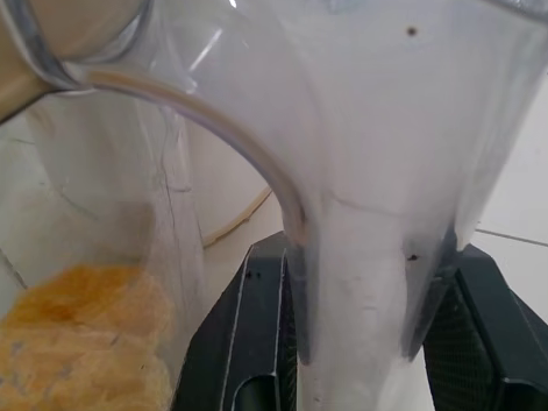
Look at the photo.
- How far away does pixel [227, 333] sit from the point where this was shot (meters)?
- 0.064 meters
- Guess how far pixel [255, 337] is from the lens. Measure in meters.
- 0.063 meters
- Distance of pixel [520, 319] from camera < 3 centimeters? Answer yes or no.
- no
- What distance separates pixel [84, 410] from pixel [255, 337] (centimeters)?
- 8.7 centimeters
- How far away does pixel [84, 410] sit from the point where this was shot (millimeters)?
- 124 millimeters
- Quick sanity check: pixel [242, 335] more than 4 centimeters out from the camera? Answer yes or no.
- yes
